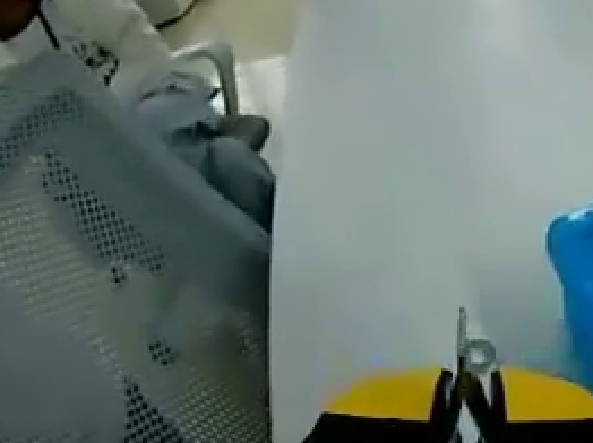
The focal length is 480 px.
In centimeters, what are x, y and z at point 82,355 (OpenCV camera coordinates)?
(-8.7, 5.4, 17.1)

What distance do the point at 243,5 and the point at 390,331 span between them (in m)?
3.63

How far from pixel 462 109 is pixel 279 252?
6.07 inches

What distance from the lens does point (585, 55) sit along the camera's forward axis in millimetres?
298

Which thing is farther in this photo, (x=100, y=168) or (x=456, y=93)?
(x=456, y=93)

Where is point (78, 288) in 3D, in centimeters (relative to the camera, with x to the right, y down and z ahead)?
(-9.2, 3.0, 18.2)

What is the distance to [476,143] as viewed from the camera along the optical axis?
0.885 feet

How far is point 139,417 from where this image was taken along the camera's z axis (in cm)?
17.6

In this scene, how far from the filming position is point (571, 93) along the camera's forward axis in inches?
10.71

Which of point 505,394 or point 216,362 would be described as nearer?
point 505,394

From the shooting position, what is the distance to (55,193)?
19.0 centimetres

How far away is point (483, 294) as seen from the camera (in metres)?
0.20

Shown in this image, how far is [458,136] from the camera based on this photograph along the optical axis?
28.0 centimetres

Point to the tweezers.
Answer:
(465,378)

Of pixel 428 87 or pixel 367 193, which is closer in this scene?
pixel 367 193

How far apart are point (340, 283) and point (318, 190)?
76 mm

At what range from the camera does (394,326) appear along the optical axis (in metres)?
0.20

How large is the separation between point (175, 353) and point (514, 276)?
0.15 metres
